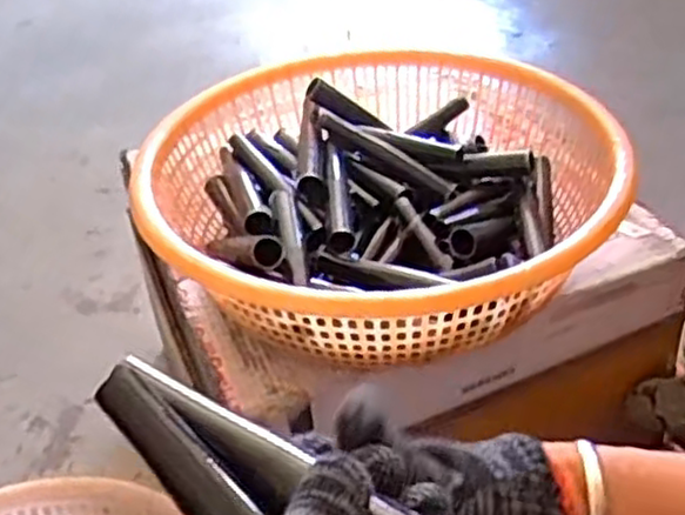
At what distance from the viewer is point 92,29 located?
179.8cm

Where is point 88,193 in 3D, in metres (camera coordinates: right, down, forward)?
(-0.426, -0.111, 1.421)

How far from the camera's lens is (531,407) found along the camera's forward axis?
30.20 inches

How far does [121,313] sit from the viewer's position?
1160mm

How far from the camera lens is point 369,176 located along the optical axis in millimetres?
765

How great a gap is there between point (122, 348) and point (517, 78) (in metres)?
0.621

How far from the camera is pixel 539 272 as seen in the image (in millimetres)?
548

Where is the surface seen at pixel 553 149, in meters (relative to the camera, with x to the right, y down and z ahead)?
(0.224, -0.114, 0.859)

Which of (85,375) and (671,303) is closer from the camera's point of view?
(671,303)

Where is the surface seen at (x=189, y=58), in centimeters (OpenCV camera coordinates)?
(-34.0, -44.8, 184.6)

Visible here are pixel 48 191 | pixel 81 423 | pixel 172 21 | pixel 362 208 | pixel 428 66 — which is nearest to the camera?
pixel 362 208

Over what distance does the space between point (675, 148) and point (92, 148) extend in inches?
40.11

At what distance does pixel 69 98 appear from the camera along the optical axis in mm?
1742

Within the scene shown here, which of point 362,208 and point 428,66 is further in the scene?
point 428,66

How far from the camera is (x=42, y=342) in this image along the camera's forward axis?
1135 mm

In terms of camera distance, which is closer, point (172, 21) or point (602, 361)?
point (602, 361)

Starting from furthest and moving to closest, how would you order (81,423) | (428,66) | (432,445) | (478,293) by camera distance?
(81,423) → (428,66) → (478,293) → (432,445)

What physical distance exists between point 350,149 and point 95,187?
0.768 m

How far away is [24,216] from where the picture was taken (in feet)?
4.461

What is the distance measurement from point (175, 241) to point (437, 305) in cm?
19.7

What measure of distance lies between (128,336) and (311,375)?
512mm

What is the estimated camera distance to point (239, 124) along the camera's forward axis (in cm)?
82.5

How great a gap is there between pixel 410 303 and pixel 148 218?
225mm
